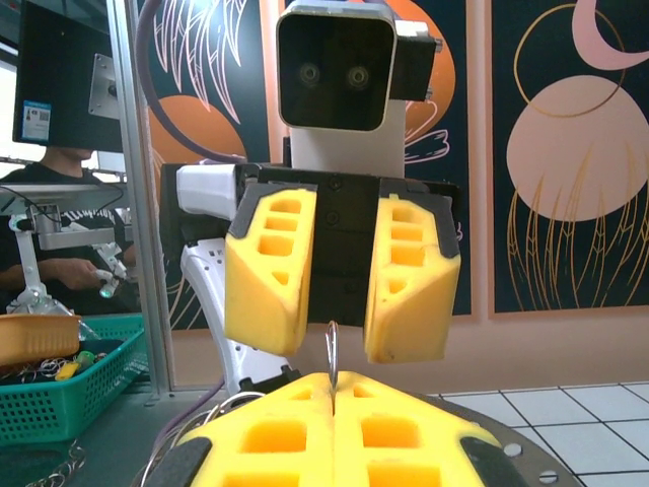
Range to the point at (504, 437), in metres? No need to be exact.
Roughly 0.54 metres.
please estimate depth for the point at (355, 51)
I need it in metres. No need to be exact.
Roughly 0.14 metres.
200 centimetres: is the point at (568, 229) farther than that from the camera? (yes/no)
No.
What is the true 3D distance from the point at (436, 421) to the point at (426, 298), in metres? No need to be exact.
Roughly 0.05 metres.
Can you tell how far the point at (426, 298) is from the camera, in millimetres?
Roughly 109 millimetres.
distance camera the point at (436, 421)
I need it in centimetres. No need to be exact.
Roughly 7 centimetres.
